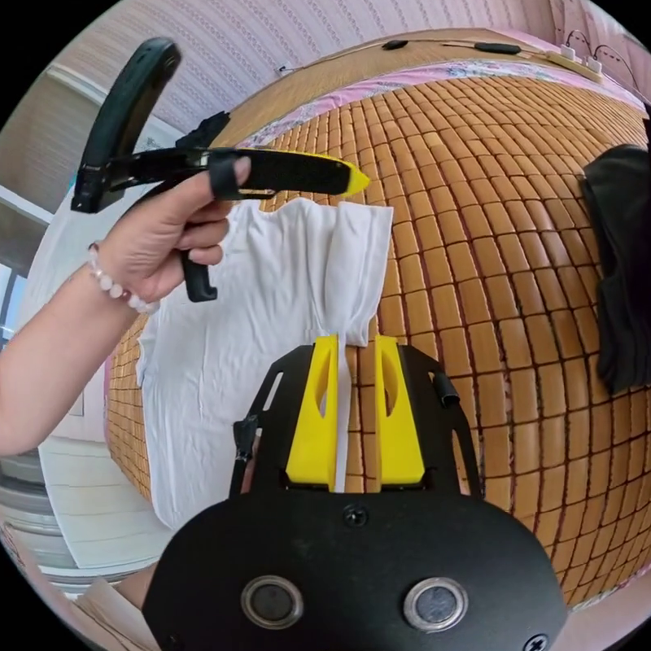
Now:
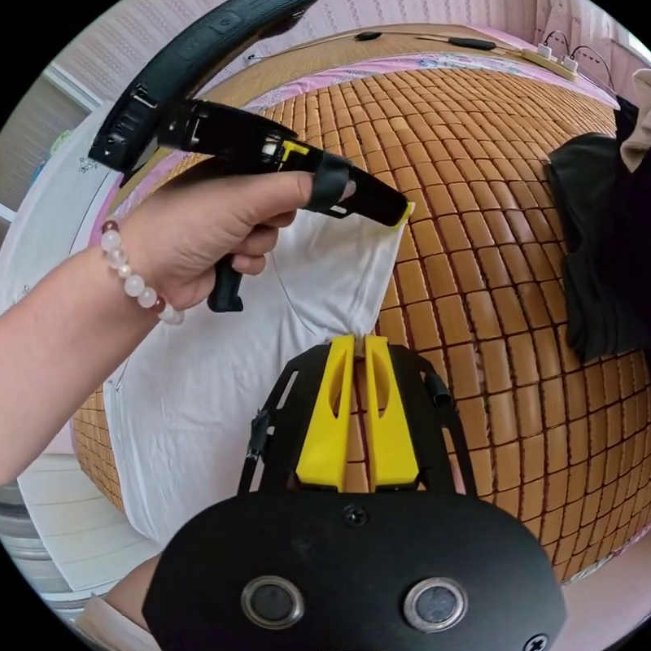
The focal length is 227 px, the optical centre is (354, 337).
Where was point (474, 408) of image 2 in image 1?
[499, 435]
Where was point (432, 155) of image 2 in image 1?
[467, 174]
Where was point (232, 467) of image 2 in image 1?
hidden
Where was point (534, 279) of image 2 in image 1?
[568, 306]
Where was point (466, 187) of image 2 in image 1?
[502, 207]
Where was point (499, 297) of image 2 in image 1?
[532, 324]
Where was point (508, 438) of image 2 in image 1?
[530, 467]
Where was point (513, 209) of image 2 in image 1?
[548, 230]
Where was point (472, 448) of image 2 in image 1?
[493, 475]
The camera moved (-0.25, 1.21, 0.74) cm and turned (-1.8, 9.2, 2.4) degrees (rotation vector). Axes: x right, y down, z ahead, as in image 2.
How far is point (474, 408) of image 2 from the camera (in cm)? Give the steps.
Match in image 1: (499, 435)
Lens distortion: too large to triangulate
Estimated depth ≈ 15.1 cm
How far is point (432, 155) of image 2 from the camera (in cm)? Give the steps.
Match in image 1: (467, 174)
Lens distortion: too large to triangulate
Estimated depth ≈ 19.9 cm
